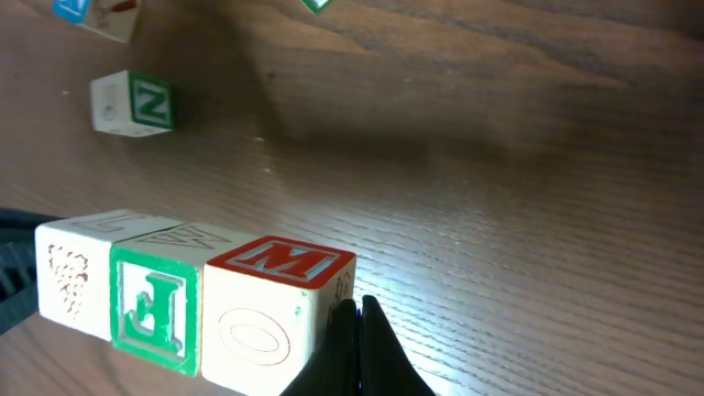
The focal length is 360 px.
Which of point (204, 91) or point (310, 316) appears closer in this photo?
point (310, 316)

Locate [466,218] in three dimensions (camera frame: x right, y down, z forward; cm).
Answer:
(5.3, 1.0, 16.0)

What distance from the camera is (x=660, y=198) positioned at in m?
0.135

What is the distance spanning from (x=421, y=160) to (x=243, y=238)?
9.1cm

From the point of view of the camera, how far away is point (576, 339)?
14.5 centimetres

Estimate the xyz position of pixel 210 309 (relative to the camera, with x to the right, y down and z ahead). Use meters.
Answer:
(-0.034, 0.028, 0.088)

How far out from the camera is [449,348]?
0.537ft

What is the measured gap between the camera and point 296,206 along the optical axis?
0.190 metres

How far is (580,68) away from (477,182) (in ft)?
0.196

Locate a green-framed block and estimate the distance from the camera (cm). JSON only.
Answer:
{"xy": [154, 308], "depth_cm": 9.3}

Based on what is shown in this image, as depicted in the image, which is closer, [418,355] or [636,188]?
[636,188]

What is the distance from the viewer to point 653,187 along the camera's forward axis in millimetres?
135

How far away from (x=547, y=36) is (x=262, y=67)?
13.8 centimetres

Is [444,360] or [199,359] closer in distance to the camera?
[199,359]

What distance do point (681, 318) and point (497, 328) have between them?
6.5 cm

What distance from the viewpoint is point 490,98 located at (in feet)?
0.509

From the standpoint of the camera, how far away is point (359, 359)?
0.070 metres

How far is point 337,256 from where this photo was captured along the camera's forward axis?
0.102 meters
